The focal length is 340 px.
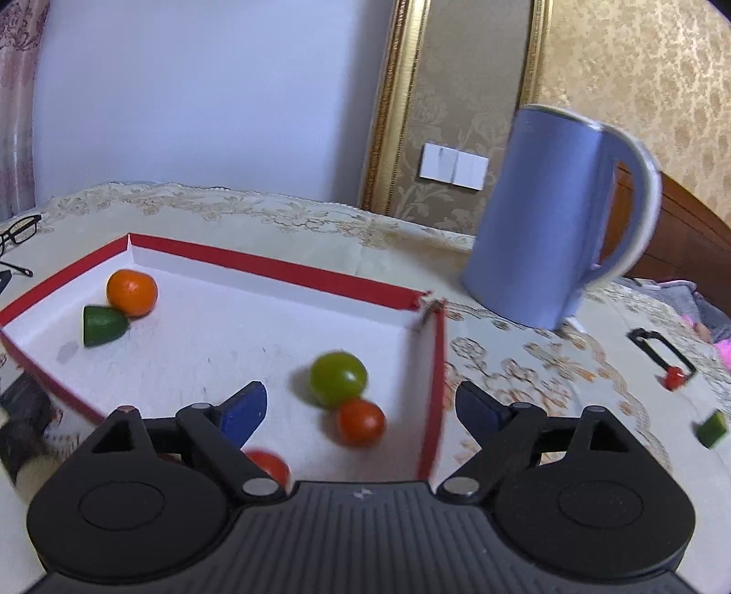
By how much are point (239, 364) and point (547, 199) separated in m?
0.301

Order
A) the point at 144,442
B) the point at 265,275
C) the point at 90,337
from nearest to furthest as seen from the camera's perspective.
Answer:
the point at 144,442 → the point at 90,337 → the point at 265,275

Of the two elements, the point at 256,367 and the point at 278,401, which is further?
the point at 256,367

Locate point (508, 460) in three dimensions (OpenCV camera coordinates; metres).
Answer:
(0.031, 0.033, 0.064)

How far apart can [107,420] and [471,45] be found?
93.5 centimetres

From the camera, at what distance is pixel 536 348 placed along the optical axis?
296 millimetres

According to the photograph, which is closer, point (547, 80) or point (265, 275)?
point (265, 275)

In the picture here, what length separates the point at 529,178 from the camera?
0.290m

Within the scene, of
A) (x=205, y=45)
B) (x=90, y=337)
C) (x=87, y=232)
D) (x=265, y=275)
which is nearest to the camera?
(x=90, y=337)

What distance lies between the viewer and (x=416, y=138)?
747mm

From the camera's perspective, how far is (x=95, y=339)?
0.186 m

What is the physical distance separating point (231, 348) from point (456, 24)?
870 millimetres

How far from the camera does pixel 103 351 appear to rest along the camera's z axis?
0.627ft

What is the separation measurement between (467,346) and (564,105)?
899 millimetres

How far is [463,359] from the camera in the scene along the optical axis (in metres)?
0.265

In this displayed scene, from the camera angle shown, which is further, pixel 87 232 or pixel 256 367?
pixel 87 232

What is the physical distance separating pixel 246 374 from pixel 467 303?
0.240 metres

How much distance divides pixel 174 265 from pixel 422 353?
9.47 inches

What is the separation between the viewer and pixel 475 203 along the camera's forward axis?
83.1 cm

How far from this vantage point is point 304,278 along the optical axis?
280 mm

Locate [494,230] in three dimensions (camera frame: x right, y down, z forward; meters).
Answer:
(0.139, -0.079, 0.337)

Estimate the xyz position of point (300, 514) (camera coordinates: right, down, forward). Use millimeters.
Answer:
(-10, 35, 49)

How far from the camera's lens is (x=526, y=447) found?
0.226ft
